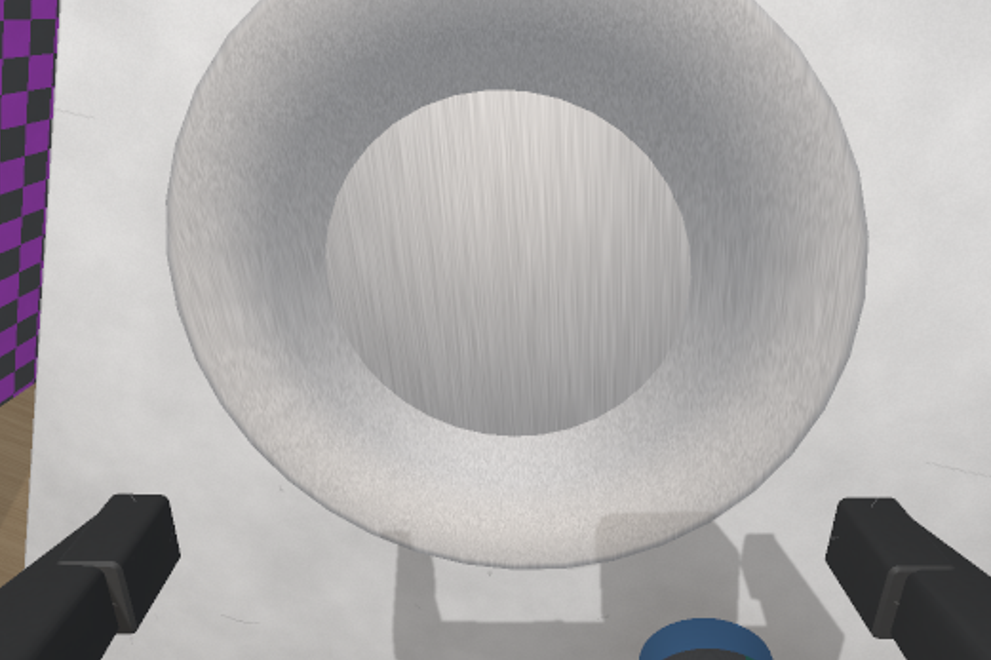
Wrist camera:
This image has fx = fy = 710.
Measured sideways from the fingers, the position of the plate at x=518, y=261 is 0.7 cm right.
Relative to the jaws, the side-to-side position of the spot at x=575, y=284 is 2.5 cm right.
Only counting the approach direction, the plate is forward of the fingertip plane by 13.1 cm.
